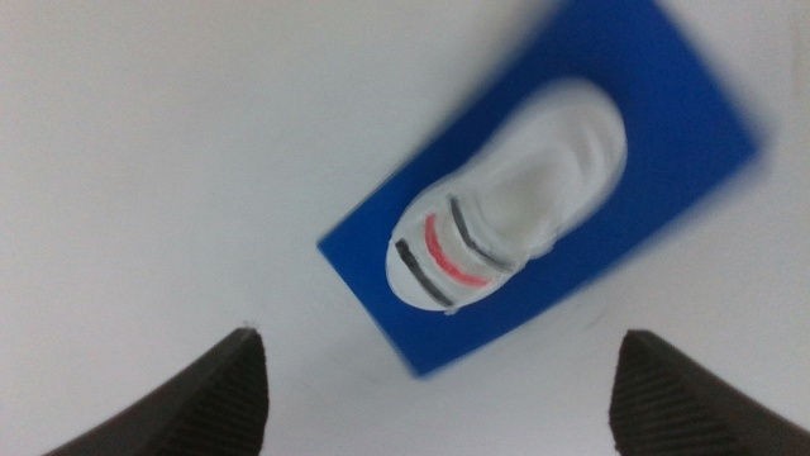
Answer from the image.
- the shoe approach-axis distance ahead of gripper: 5 in.
